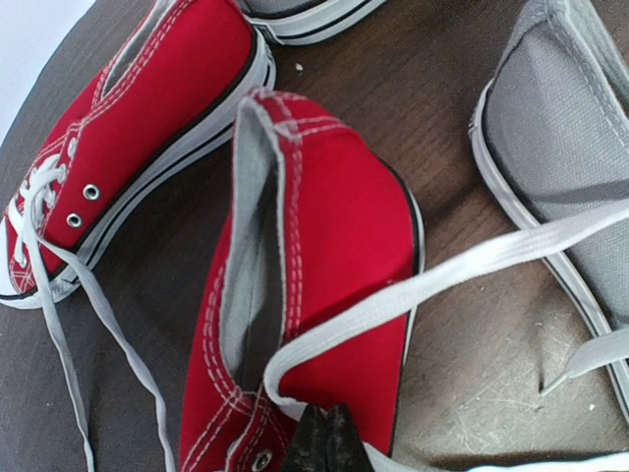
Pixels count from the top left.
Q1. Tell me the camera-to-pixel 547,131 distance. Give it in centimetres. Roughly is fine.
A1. 7

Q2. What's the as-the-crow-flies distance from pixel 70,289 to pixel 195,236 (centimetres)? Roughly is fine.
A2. 10

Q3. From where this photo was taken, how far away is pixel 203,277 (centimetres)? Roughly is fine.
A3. 15

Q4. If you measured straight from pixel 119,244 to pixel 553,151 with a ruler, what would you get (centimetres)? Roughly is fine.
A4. 21

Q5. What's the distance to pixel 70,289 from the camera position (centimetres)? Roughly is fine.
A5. 17

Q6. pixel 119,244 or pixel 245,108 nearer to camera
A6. pixel 245,108

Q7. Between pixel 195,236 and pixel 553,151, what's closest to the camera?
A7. pixel 553,151

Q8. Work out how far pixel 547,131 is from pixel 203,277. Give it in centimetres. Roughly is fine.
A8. 15

